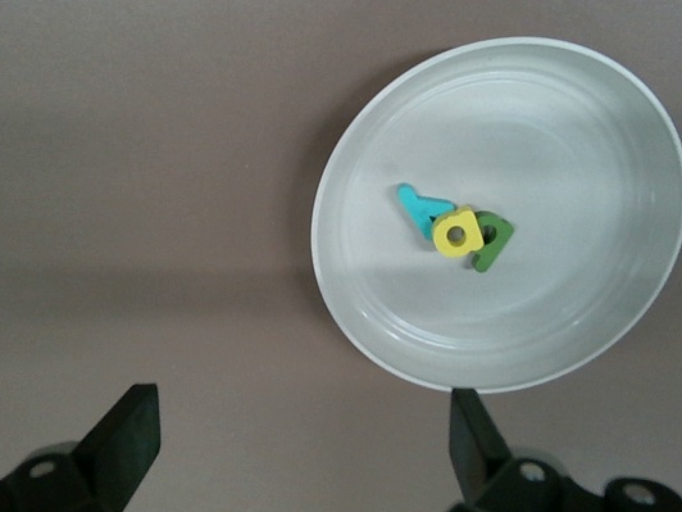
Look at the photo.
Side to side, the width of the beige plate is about 196 millimetres.
